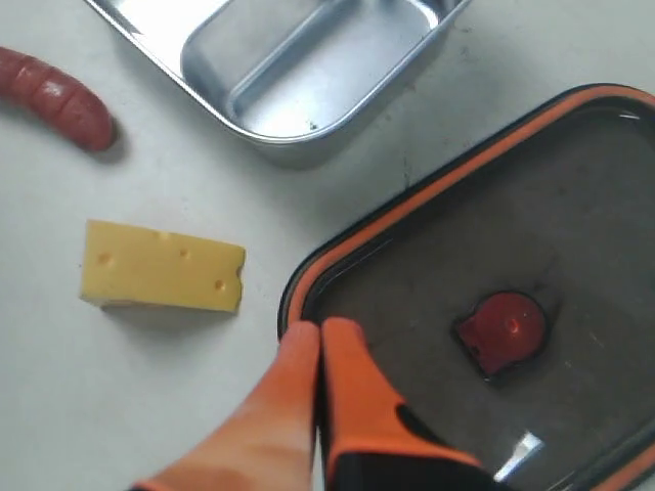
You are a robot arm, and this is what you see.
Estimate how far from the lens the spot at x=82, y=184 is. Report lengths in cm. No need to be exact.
Depth: 27 cm.
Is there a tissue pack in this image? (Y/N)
N
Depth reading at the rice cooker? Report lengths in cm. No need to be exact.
There isn't a rice cooker in this view.
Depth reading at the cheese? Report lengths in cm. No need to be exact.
The camera is 22 cm from the cheese.
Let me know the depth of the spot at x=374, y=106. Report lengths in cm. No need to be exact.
Roughly 25 cm.
